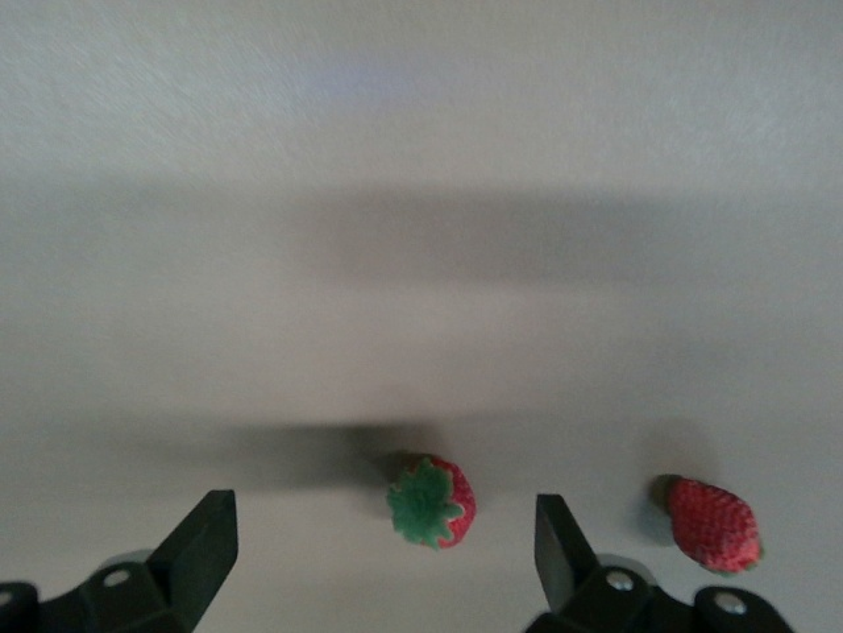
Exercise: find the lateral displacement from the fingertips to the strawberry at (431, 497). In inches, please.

Approximately 0.5 in right.

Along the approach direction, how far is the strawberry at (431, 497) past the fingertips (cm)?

Around 1.5 cm to go.

